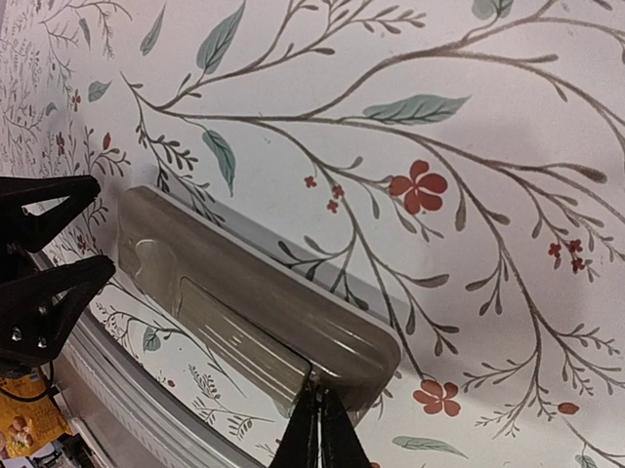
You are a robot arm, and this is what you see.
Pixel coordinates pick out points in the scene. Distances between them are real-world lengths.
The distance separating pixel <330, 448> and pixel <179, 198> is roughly 11.4 centimeters.
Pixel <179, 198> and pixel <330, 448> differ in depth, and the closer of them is pixel <330, 448>.
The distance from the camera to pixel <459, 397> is 9.8 centimeters.
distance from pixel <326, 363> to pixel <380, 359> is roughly 1.6 centimeters
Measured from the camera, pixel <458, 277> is 8.9 centimeters away.
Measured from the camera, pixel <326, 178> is 10.1 centimeters away.
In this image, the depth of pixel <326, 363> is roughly 9.3 centimeters.
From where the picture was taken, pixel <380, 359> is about 9.1 centimeters away.
